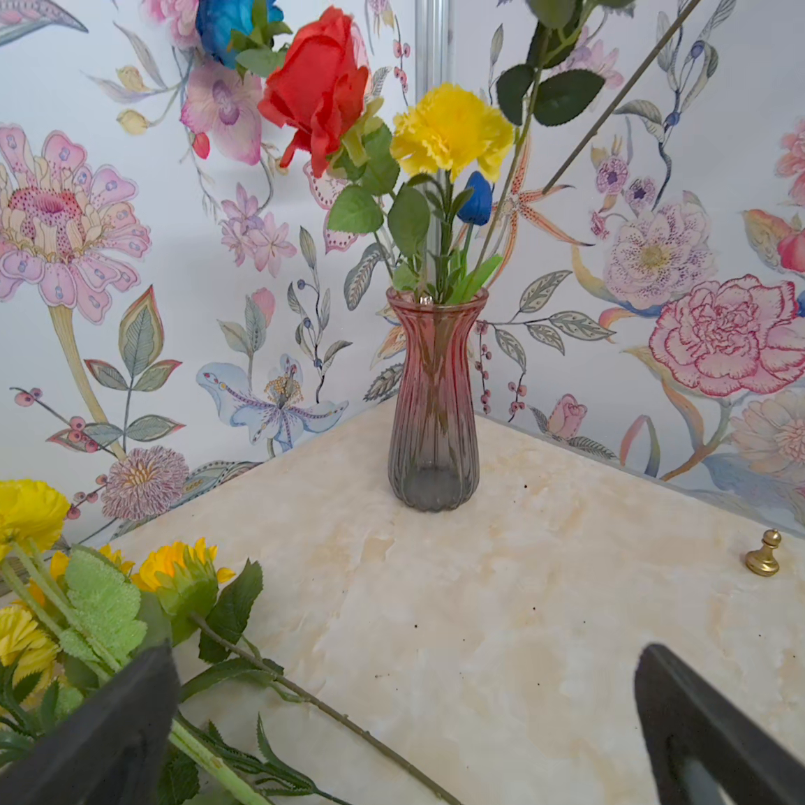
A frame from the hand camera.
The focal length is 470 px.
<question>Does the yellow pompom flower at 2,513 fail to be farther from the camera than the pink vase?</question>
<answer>yes</answer>
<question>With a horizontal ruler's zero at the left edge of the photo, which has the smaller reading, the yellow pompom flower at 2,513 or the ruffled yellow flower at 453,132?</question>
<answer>the yellow pompom flower</answer>
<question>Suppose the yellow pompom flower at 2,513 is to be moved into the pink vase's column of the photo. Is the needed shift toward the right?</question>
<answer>yes</answer>
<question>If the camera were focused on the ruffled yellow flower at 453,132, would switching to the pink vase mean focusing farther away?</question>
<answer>yes</answer>
